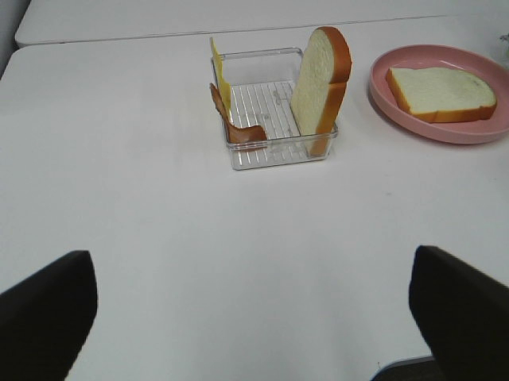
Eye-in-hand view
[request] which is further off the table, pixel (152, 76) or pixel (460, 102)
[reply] pixel (460, 102)
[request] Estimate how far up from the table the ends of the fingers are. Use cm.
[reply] 24.6
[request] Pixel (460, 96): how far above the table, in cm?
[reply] 2.8
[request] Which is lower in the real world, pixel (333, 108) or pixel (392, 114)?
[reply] pixel (392, 114)
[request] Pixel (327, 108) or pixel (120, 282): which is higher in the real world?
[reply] pixel (327, 108)
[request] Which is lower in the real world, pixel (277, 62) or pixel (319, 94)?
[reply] pixel (277, 62)
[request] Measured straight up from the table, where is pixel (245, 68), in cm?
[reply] 2.3
